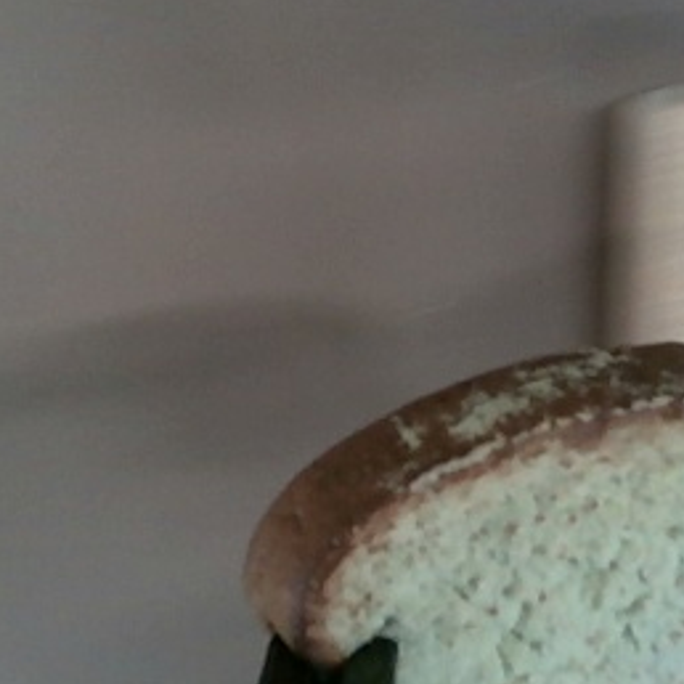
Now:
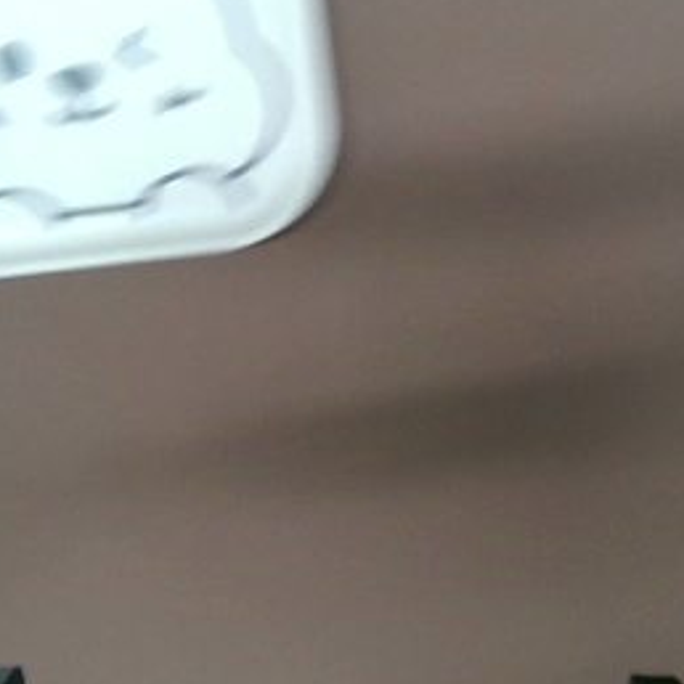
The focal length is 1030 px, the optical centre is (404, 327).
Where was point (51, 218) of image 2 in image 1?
out of view
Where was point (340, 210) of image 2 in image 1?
out of view
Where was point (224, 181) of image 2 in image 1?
out of view
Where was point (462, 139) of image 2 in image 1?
out of view
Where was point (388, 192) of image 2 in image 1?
out of view
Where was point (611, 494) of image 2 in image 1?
out of view
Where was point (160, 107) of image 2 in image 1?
out of view
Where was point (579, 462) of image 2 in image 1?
out of view
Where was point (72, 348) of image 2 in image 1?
out of view
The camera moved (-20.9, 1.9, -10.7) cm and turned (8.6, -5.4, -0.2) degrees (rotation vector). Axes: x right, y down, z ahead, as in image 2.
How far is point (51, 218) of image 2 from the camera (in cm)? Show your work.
Same point in image 1: out of view, so can't triangulate
Depth ≈ 30.8 cm
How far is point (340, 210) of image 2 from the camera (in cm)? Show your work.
Same point in image 1: out of view, so can't triangulate
Depth ≈ 32.4 cm
